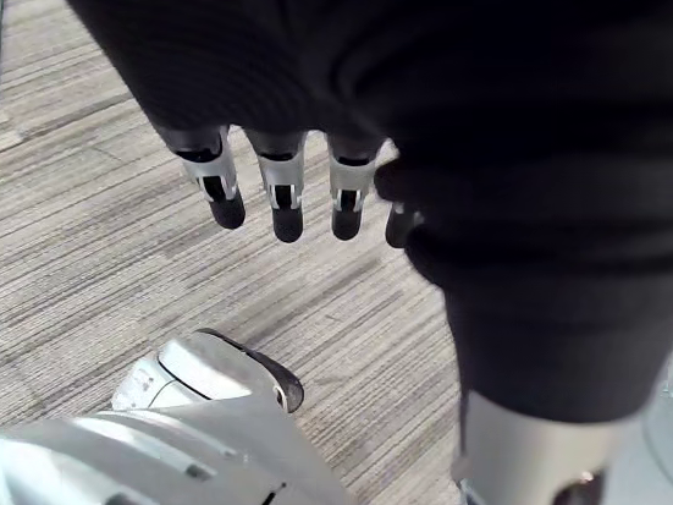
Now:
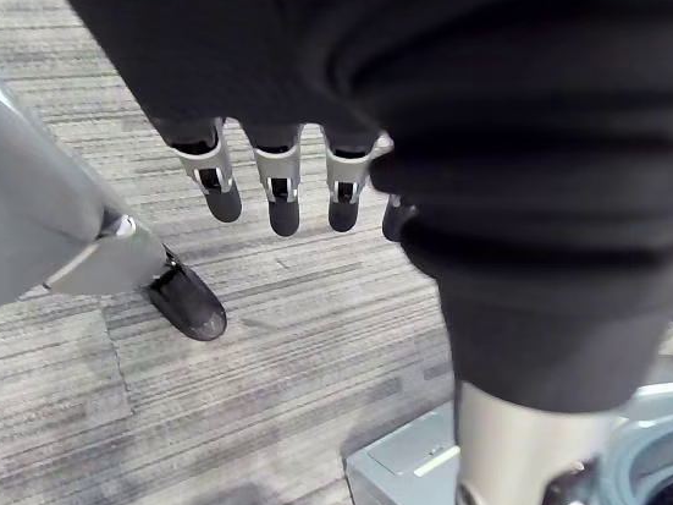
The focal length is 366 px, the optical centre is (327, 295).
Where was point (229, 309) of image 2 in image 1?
[301, 376]
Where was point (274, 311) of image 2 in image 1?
[340, 362]
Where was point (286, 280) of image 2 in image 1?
[341, 331]
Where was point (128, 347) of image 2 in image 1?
hidden
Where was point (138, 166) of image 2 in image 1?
[185, 282]
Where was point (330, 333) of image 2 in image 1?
[398, 365]
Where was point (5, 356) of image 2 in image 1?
hidden
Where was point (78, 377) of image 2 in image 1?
hidden
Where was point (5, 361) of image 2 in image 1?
hidden
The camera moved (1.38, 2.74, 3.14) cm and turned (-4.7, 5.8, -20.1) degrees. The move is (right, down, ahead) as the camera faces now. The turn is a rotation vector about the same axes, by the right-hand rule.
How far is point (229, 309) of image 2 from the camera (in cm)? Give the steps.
In image 1: (301, 376)
Lens distortion: small
With the camera's turn undone = (301, 376) rotated by (4.7, -5.8, 20.1) degrees = (243, 326)
Shift in y = 326 − 309 = 17 px
Pixels from centre = 326 − 295 = 31 px
Depth = (focal length × move down − pixels from centre × move ahead) ÷ shift = (366 × 2.74 − 31 × 3.14) ÷ 17 = (1002.84 − 97.34) ÷ 17 = 905.5 ÷ 17 = 53.3 cm
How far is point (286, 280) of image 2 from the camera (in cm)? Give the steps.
In image 1: (341, 331)
Lens distortion: small
With the camera's turn undone = (341, 331) rotated by (4.7, -5.8, 20.1) degrees = (297, 298)
Shift in y = 298 − 280 = 18 px
Pixels from centre = 298 − 295 = 3 px
Depth = (focal length × move down − pixels from centre × move ahead) ÷ shift = (366 × 2.74 − 3 × 3.14) ÷ 18 = (1002.84 − 9.42) ÷ 18 = 993.42 ÷ 18 = 55.2 cm
